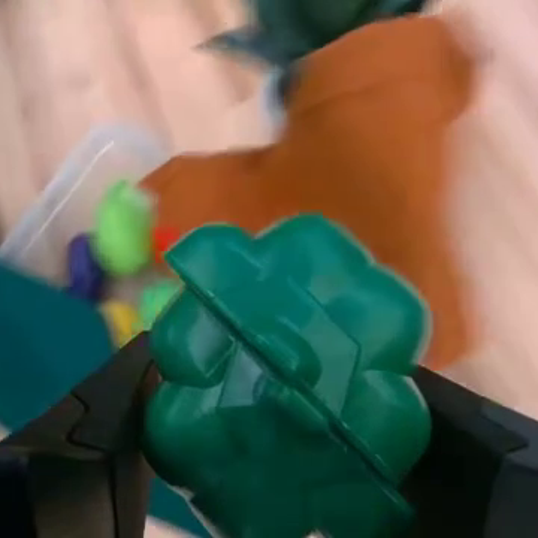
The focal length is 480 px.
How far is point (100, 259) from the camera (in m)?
0.40
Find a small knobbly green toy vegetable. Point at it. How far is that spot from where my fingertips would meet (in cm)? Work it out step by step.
Where the fingertips would meet: pixel (250, 357), depth ≈ 10.9 cm
Small knobbly green toy vegetable: pixel (287, 426), depth ≈ 6.5 cm
Ahead = object depth - fingertip depth = 6.5 - 10.9 = -4.4 cm
Right of the fingertips ≈ 0.1 cm
Down from the fingertips ≈ 0.2 cm
Distance = √(ahead² + right² + down²) = √((-4.4)² + 0.1² + 0.2²) = 4.4 cm
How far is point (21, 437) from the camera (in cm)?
6.3
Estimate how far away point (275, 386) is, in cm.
6.6
